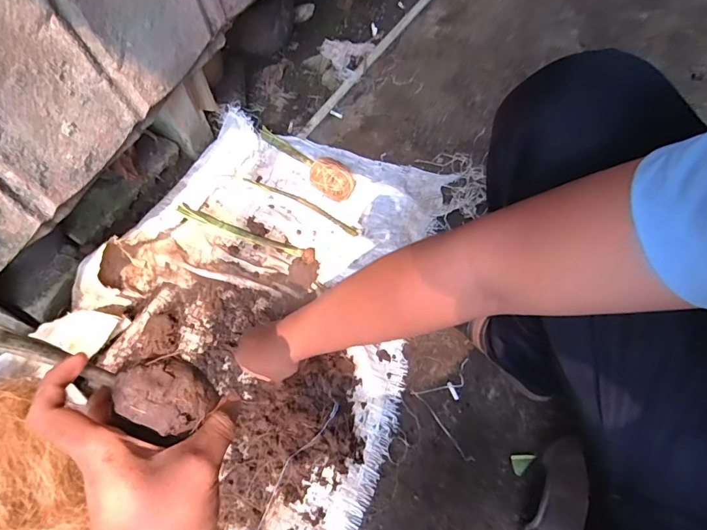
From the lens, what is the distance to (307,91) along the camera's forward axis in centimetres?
100.6

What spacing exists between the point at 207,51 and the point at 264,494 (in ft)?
2.381

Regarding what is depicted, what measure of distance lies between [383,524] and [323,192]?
58.4 centimetres

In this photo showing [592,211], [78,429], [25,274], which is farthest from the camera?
[25,274]

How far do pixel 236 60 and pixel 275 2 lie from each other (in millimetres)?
153

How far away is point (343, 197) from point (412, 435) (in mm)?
450

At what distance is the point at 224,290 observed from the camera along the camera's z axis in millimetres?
780

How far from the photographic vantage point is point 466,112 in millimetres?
964

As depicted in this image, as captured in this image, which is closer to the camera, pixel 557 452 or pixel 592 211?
pixel 592 211

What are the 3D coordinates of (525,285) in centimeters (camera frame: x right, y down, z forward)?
(12.7, 1.5, 32.9)

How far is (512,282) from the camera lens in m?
0.332

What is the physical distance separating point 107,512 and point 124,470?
22 millimetres

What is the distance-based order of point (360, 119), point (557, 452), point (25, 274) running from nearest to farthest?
point (557, 452), point (25, 274), point (360, 119)

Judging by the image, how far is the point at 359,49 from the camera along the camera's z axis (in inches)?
40.67

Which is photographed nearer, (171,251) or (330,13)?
(171,251)

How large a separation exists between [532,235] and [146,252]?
724 millimetres

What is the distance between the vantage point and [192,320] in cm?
75.5

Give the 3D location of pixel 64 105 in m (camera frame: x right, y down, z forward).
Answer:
(-0.376, -0.207, 0.520)

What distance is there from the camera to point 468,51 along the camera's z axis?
1062 mm

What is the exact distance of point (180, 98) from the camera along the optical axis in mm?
757

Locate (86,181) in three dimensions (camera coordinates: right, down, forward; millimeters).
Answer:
(-382, -120, 576)

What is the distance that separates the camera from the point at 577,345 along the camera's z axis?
39.7 cm

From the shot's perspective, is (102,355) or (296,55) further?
(296,55)
